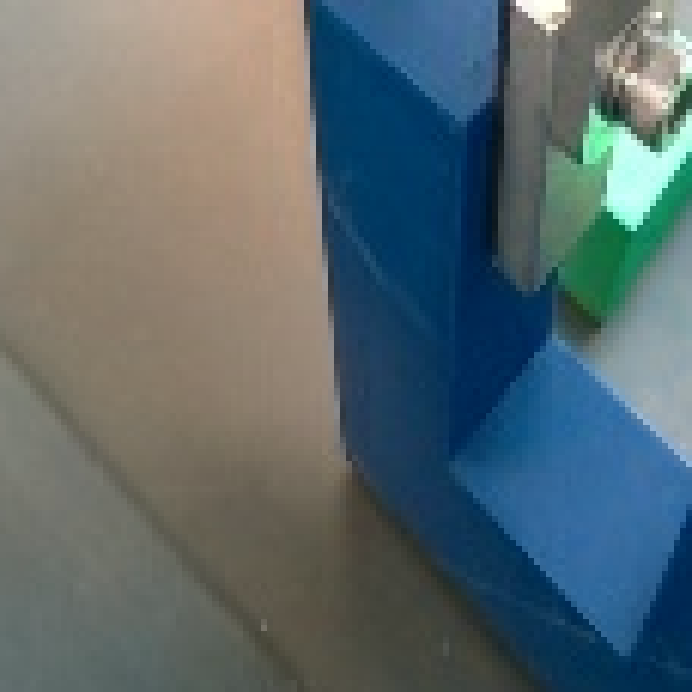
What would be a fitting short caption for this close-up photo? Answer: Angular part beside a metal plate
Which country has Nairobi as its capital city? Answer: Nairobi is the capital of Kenya.
Distance between the block located at 670,482 and point 452,610 please Answer: 55 mm
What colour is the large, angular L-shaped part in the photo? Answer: Blue
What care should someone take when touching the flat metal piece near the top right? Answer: Watch for sharp edges
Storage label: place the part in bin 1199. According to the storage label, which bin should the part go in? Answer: The part should go in bin 1199.
